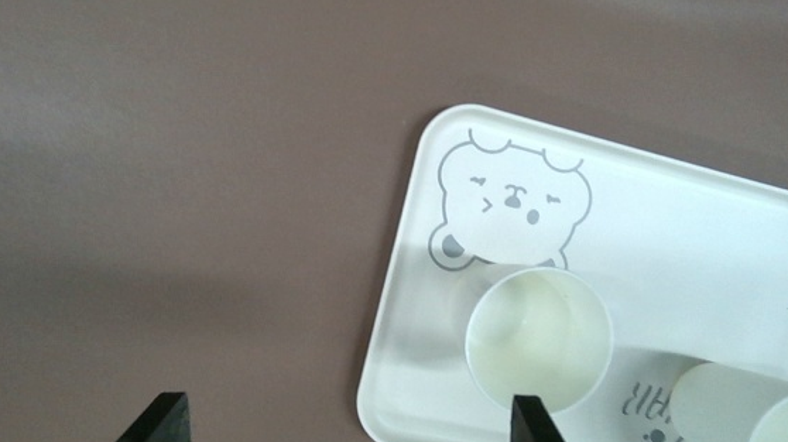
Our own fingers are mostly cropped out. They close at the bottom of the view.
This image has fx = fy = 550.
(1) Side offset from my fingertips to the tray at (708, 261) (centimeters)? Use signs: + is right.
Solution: 23
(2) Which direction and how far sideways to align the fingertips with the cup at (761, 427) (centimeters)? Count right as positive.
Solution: 21
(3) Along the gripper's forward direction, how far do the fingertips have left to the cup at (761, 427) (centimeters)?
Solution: 12
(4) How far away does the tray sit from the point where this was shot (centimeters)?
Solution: 37
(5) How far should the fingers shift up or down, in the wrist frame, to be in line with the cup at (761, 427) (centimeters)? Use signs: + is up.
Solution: -6
